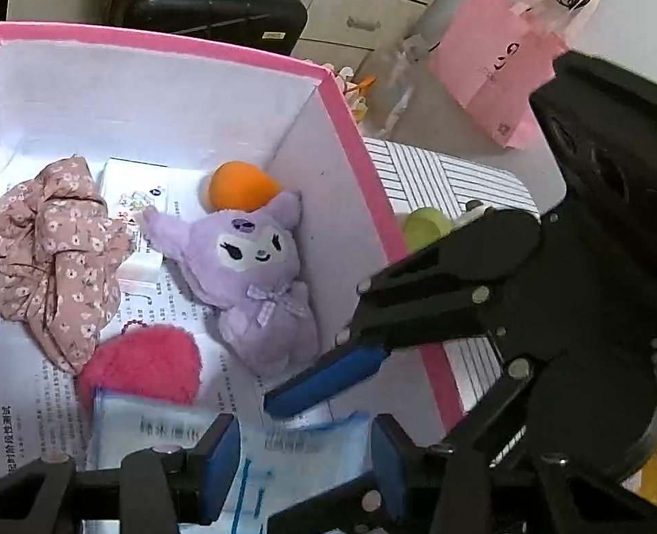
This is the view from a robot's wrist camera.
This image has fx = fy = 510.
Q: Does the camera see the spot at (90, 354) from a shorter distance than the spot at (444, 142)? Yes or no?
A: yes
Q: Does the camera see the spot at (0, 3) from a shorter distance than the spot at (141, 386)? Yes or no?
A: no
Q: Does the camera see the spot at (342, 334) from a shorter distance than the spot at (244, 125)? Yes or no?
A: yes
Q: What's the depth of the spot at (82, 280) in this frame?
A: 20.7cm
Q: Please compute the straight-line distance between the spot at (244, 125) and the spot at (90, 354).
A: 17.4cm
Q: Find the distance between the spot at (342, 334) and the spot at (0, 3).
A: 72.3cm
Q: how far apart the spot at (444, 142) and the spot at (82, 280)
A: 114.4cm
